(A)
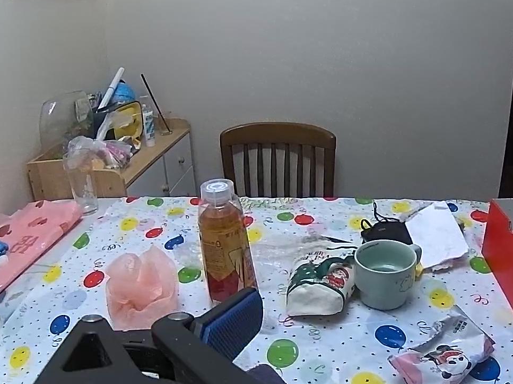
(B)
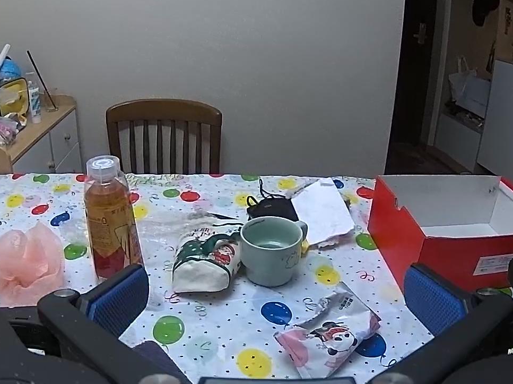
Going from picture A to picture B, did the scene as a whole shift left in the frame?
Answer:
yes
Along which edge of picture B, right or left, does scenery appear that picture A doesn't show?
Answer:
right
